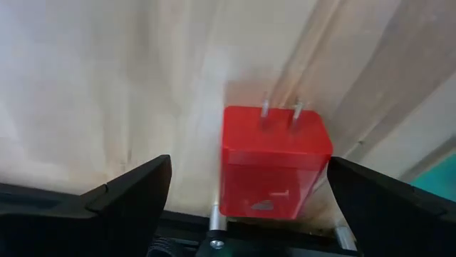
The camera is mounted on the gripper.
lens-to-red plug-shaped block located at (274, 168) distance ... 101 millimeters
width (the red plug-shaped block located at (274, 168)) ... 45 millimeters
